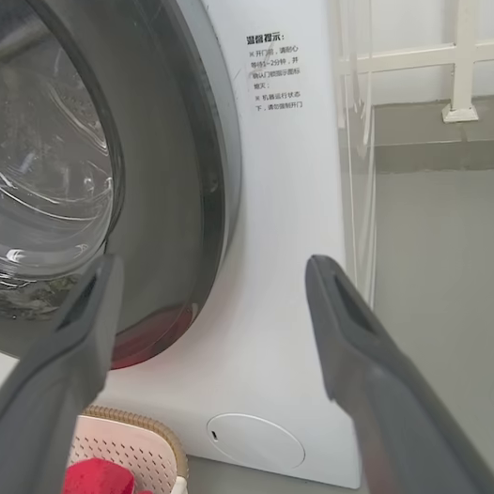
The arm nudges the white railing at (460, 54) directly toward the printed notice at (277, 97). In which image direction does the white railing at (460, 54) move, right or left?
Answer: left
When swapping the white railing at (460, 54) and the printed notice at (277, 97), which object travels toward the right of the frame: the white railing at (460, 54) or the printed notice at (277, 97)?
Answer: the printed notice
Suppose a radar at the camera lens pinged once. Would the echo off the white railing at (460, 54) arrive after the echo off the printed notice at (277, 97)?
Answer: yes
